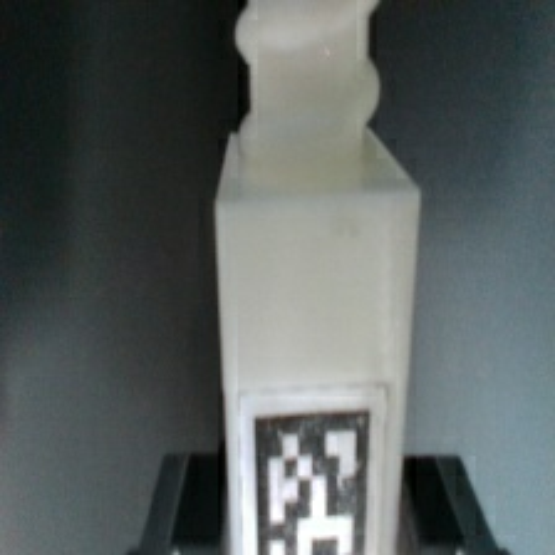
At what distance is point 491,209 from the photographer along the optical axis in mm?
99

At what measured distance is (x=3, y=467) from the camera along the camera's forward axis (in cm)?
10.4

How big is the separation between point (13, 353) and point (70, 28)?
48 mm

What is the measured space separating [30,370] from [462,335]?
4.44 inches

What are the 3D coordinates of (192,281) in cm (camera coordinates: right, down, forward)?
(-2.2, 0.1, 9.8)

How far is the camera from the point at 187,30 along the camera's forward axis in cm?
8.7

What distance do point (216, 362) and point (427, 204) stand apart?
5.8 centimetres

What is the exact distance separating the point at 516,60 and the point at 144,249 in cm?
9.2

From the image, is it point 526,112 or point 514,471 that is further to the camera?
point 514,471

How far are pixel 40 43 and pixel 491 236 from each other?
10.9 centimetres

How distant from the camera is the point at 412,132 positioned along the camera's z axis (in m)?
0.094

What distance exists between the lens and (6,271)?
94 mm

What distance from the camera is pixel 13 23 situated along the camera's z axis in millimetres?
84

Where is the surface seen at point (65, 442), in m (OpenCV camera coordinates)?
(-0.058, 0.025, 0.105)

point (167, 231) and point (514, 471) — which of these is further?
point (514, 471)

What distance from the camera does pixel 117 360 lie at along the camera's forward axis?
101 mm

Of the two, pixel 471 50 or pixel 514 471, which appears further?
pixel 514 471

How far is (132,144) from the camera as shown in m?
0.091

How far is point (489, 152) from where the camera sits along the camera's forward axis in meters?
0.096

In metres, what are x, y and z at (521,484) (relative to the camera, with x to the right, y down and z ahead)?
(0.072, 0.035, 0.117)

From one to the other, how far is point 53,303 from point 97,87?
0.108 ft
